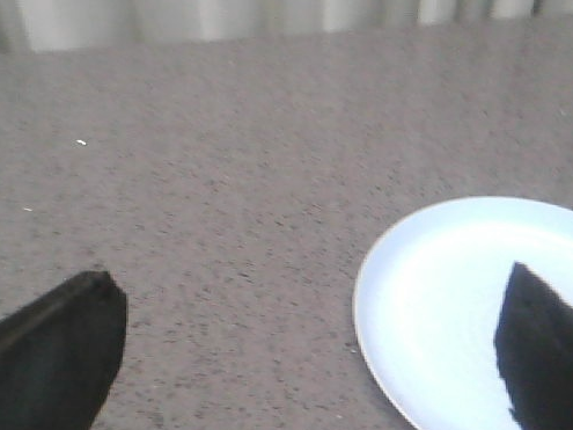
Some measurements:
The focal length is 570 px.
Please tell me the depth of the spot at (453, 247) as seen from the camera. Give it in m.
I'd say 0.365 m.
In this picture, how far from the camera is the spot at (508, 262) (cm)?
I'd estimate 35.7 cm.
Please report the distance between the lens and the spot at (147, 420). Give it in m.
0.293 m, roughly.
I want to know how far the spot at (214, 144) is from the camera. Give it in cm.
Somewhere near 46.4 cm.
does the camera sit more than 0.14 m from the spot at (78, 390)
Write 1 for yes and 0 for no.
0
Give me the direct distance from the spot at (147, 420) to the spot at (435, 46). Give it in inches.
About 17.9 in.
